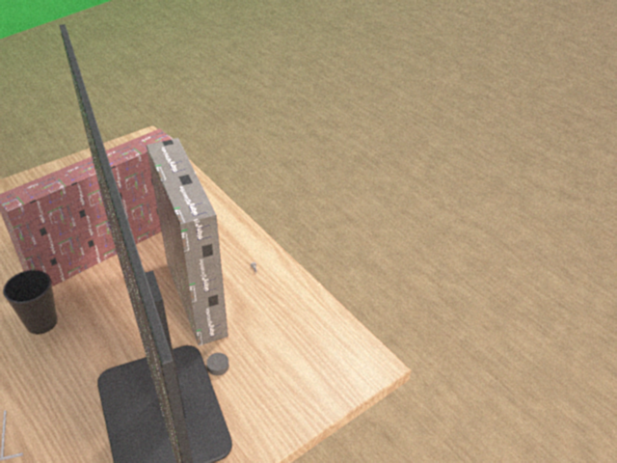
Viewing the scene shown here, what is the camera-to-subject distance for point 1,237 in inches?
50.37

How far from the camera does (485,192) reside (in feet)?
9.048

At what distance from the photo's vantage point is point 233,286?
3.920 ft

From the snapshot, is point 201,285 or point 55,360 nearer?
point 201,285

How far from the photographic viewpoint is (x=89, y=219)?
3.807 ft

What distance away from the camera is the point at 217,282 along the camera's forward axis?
1.010 metres

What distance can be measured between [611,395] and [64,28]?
189.6 centimetres

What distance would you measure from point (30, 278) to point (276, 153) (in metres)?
1.921

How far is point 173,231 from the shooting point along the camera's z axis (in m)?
1.004

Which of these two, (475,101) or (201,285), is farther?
(475,101)

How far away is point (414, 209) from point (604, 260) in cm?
75.7

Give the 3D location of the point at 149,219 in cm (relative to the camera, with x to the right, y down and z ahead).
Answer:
(-31.3, -2.4, 126.3)

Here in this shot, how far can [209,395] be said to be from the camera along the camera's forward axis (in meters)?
1.008

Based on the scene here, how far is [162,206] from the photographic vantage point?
1055mm

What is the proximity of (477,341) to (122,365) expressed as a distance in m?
1.419

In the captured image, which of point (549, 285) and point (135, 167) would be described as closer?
point (135, 167)

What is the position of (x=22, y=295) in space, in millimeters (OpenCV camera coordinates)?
(-491, 110, 1099)
